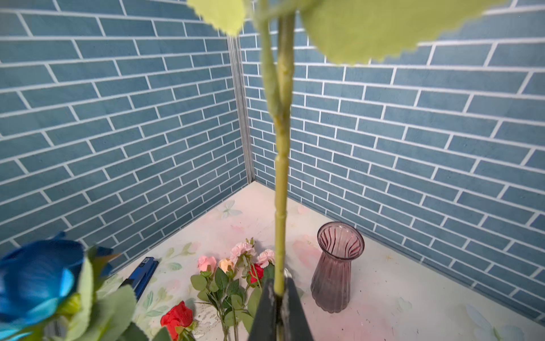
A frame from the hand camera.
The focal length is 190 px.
**Question:** please estimate depth for the spot at (x=109, y=116)
**Answer:** 52.5 centimeters.

**Question:** please estimate depth for the spot at (x=322, y=203)
**Answer:** 79.9 centimeters.

**Question:** please estimate depth for the spot at (x=161, y=87)
**Answer:** 59.9 centimeters.

**Question:** please estimate depth for the spot at (x=479, y=253)
**Answer:** 51.0 centimeters.

**Question:** please estimate depth for the spot at (x=66, y=251)
**Answer:** 13.3 centimeters.

**Question:** please estimate depth for the spot at (x=450, y=136)
**Answer:** 45.4 centimeters.

**Question:** How far from the camera would you say the spot at (x=162, y=269) is?
**Answer:** 61.3 centimeters.

**Question:** Could you work out the distance between the spot at (x=479, y=253) and the spot at (x=450, y=136)?
**Answer:** 31.3 centimeters.

